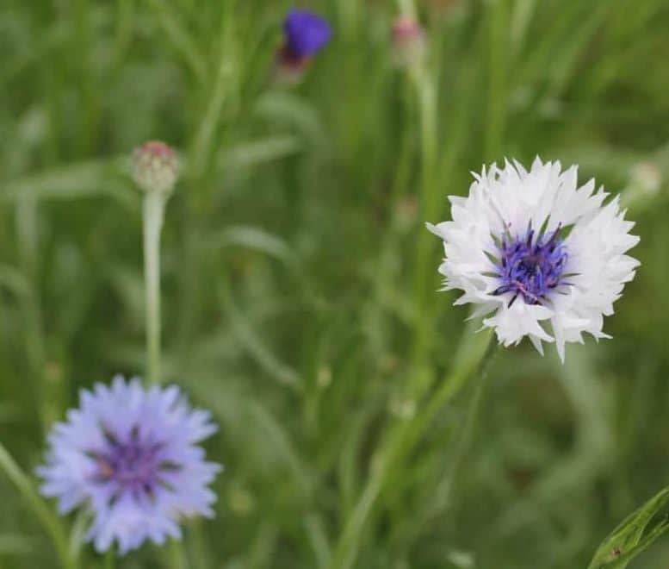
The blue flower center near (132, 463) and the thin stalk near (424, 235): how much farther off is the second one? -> From the viewpoint, the thin stalk near (424, 235) is farther than the blue flower center near (132, 463) by approximately 81 millimetres.
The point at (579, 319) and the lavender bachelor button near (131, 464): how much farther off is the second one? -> From the viewpoint, the lavender bachelor button near (131, 464) is farther than the point at (579, 319) by approximately 62 millimetres.
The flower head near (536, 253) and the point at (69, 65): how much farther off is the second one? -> From the viewpoint, the point at (69, 65) is farther than the flower head near (536, 253) by approximately 182 millimetres.
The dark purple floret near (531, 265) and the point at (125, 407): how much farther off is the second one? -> From the viewpoint, the point at (125, 407) is farther than the dark purple floret near (531, 265) by approximately 51 millimetres.
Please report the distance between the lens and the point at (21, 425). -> In this image, the depth of the point at (21, 425) is roughly 486 millimetres.
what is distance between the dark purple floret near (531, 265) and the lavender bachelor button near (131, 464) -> The distance of the dark purple floret near (531, 265) from the lavender bachelor button near (131, 464) is about 103 millimetres.
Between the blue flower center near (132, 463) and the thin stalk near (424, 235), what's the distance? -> distance from the blue flower center near (132, 463) to the thin stalk near (424, 235) is roughly 118 millimetres
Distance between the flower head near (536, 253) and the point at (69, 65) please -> In the real scene, the flower head near (536, 253) and the point at (69, 65) are separated by 225 millimetres, point to point.
